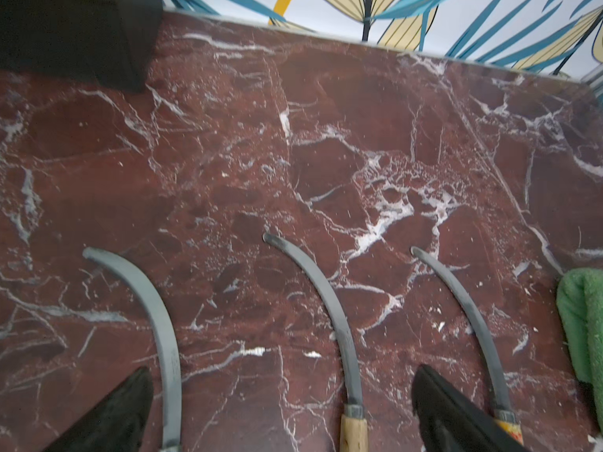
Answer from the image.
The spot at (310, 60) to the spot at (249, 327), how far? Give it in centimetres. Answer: 34.4
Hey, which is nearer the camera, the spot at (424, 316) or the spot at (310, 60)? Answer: spot at (424, 316)
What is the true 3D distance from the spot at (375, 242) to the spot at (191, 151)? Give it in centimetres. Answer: 22.2
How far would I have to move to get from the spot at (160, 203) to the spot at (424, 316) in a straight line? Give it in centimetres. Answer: 28.9
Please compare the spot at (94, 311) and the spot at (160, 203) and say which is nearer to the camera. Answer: spot at (94, 311)
